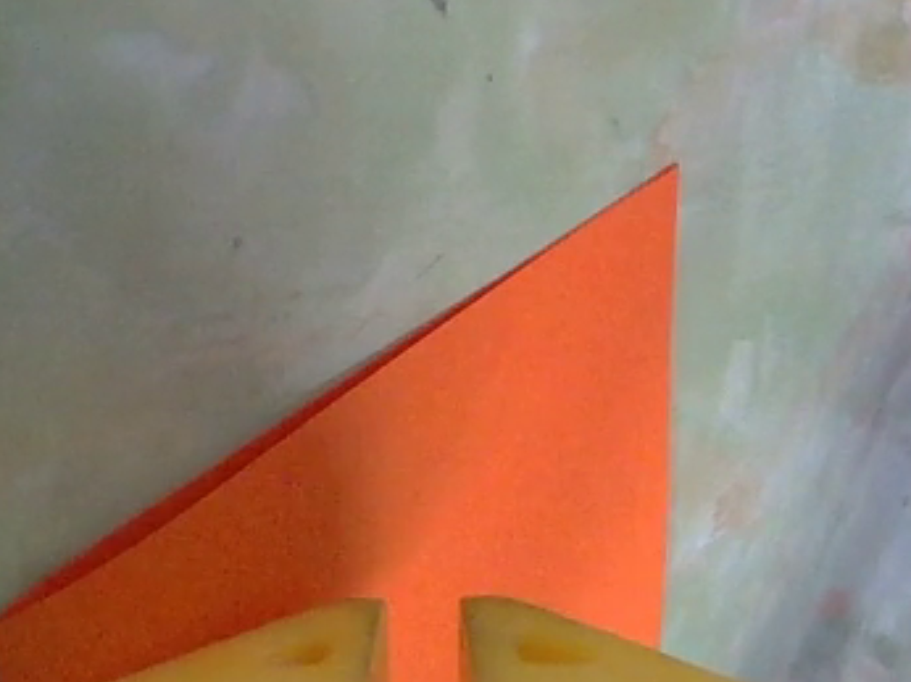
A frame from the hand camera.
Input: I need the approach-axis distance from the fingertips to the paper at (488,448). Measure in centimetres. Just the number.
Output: 1.8
